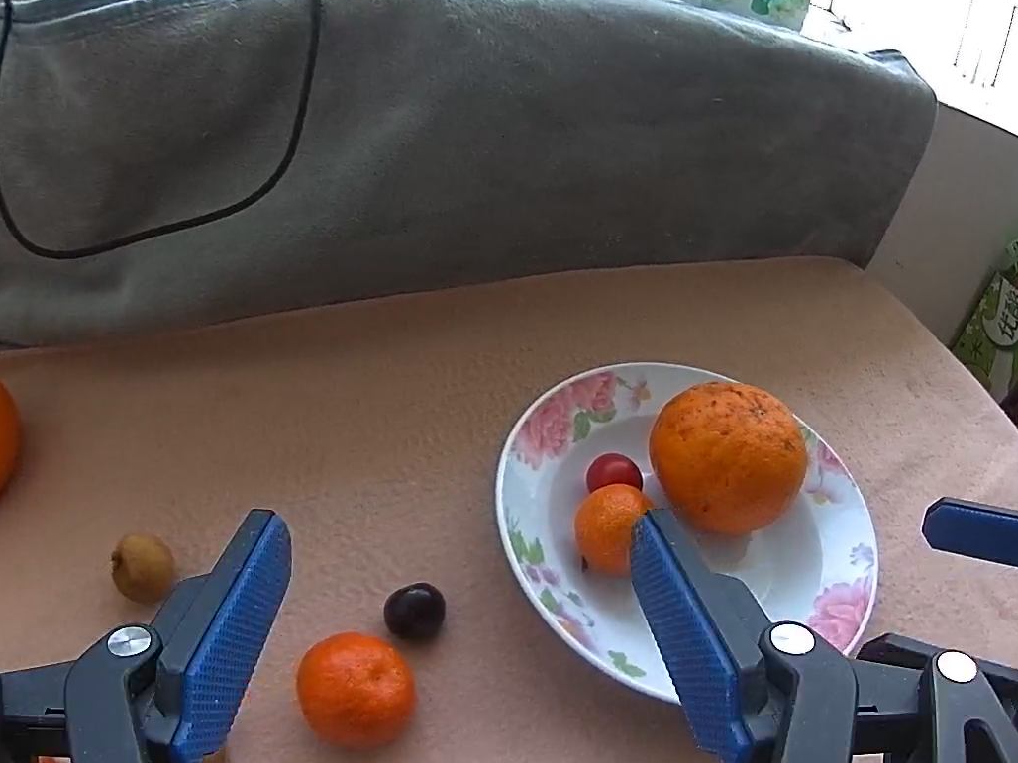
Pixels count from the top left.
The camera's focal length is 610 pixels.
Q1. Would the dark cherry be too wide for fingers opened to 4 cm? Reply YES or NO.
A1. NO.

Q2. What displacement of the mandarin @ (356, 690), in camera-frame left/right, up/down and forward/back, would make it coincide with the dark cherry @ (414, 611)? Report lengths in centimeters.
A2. 1.6 cm to the right, then 1.3 cm up, then 3.8 cm forward.

